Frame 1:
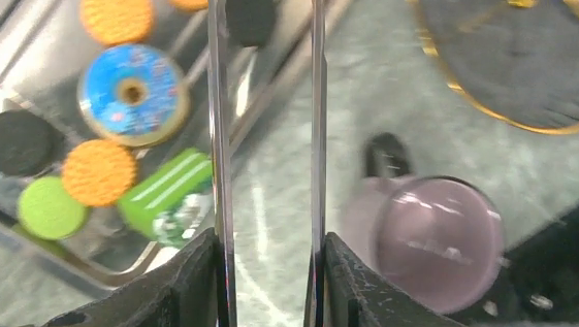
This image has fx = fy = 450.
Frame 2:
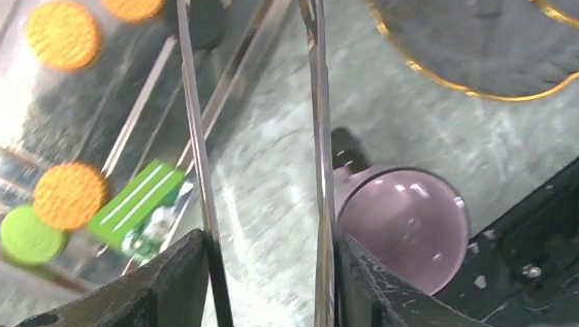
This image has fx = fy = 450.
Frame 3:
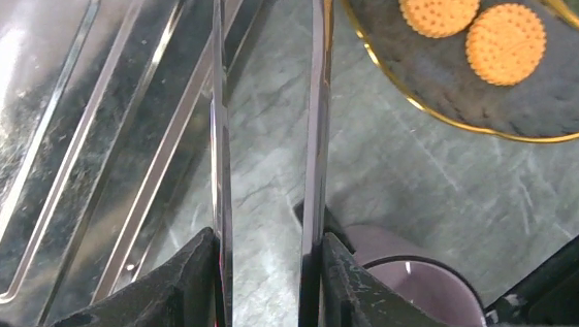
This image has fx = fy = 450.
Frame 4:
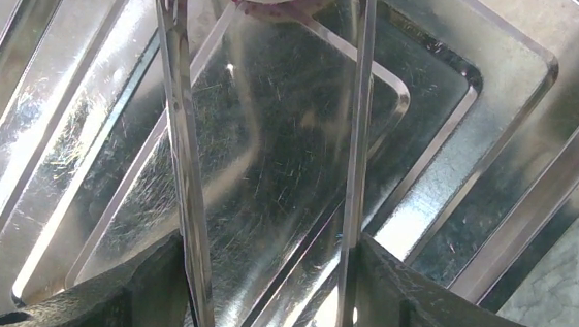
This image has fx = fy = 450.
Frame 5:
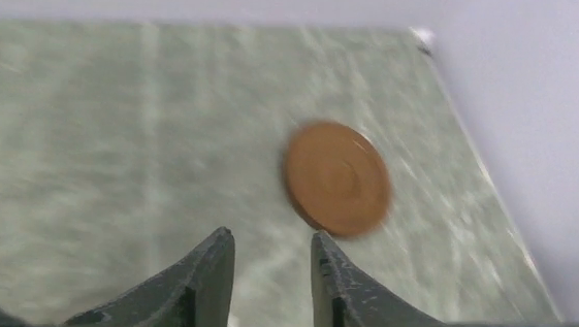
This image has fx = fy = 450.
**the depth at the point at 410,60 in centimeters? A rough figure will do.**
53

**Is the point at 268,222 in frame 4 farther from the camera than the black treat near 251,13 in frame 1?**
Nope

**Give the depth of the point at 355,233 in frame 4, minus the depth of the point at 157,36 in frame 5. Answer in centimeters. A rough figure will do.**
-17

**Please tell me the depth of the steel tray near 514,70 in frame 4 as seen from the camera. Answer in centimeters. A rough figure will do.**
19

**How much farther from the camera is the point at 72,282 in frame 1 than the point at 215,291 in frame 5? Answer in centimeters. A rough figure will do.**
22

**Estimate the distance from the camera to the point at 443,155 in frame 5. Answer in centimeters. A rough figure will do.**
48

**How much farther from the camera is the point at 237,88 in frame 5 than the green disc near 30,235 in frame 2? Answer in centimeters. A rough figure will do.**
7

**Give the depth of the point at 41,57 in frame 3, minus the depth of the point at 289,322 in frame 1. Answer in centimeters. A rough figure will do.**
-9

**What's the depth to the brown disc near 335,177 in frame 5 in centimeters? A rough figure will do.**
39

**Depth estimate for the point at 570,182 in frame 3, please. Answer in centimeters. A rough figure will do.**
30

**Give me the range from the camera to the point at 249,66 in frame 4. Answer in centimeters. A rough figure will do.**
20

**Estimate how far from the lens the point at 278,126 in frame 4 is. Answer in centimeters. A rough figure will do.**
20

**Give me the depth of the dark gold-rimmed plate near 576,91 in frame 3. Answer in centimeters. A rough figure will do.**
28

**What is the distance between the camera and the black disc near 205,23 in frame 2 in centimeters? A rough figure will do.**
33

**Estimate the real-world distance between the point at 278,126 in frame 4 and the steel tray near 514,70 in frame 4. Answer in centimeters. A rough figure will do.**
10

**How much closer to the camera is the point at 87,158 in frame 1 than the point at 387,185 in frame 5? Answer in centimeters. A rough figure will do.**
9

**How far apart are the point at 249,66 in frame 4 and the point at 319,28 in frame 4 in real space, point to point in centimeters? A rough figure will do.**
3

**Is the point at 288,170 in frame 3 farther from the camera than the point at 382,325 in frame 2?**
Yep

